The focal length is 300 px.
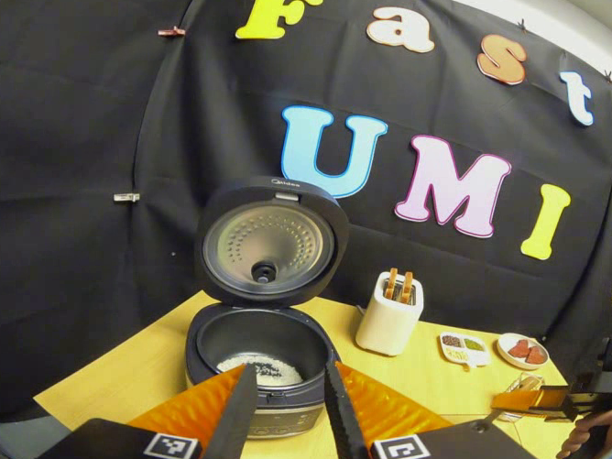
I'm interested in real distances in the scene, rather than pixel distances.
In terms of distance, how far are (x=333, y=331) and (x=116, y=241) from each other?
0.771m

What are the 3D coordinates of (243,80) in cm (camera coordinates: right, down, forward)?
(-21.2, -58.1, 87.9)

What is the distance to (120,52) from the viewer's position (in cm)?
63.9

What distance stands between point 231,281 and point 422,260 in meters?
0.665

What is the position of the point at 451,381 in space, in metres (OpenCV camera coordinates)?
(0.342, 0.401, 0.545)

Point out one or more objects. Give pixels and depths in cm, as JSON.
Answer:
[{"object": "rice cooker", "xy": [261, 354], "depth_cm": 48.4}, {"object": "white toaster", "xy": [390, 320], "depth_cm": 61.5}]

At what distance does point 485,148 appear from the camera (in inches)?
31.08

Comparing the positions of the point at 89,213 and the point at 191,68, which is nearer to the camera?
the point at 89,213

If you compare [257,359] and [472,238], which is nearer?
[257,359]

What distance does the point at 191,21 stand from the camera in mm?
827

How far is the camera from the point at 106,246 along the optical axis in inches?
32.27

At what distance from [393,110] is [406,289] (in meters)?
0.604

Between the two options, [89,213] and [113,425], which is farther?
[89,213]

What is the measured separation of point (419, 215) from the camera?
2.882 ft

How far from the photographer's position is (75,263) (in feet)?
2.287

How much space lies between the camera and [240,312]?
461mm

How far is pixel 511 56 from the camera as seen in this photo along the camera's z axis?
2.206ft

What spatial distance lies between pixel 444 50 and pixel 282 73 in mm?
563
